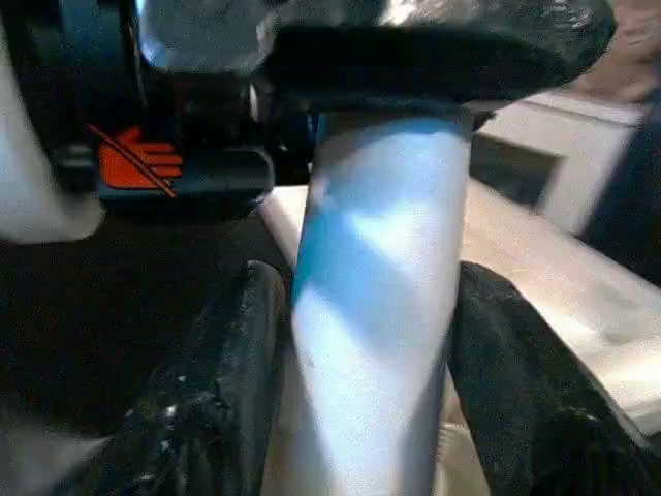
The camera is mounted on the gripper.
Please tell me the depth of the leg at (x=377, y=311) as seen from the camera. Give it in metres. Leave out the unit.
0.080
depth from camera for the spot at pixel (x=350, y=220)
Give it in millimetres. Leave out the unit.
82
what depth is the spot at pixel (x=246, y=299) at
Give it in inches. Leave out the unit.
3.2
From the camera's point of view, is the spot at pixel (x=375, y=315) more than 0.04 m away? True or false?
true
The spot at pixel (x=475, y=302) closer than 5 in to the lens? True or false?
true
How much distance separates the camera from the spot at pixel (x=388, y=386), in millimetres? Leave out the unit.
80
